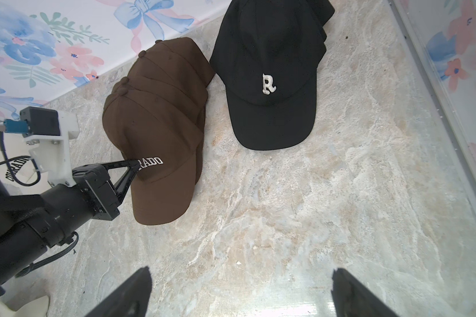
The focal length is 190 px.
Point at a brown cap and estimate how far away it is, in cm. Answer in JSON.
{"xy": [154, 106], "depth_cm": 33.2}
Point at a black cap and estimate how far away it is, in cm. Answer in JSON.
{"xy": [269, 51], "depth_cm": 29.8}
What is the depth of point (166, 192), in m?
0.366
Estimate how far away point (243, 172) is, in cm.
39.4
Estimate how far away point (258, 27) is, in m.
0.287
